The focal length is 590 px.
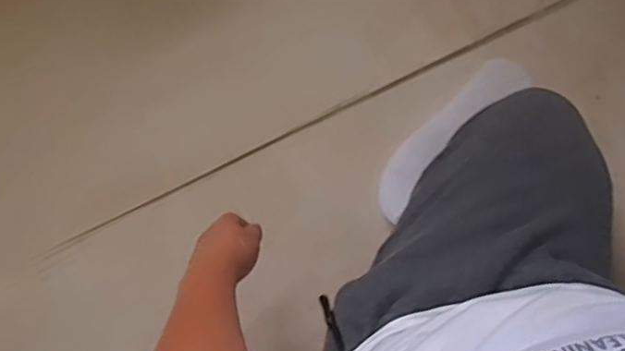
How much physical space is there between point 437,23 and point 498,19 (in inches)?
3.16

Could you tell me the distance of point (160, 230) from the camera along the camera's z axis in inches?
30.92

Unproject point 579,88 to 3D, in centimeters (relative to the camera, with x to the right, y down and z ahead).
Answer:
(34.5, -11.2, 72.8)

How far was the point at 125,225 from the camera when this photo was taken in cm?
79.5

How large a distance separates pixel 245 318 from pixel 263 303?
0.089 ft

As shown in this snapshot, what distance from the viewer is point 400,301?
45.4 cm

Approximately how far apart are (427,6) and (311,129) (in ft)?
0.752

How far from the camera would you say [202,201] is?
79.6cm

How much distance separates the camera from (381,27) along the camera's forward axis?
784mm

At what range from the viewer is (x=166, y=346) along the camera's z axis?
1.315ft

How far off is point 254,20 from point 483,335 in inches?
23.37

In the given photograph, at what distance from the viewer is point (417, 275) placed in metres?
0.459

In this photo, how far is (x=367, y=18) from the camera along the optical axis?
2.581 ft

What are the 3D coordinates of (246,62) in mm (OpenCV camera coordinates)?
(-88, -159, 816)

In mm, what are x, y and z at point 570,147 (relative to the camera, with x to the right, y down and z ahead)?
(264, -29, 583)

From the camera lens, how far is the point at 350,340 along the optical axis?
0.467 metres

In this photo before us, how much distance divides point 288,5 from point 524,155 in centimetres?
41.1
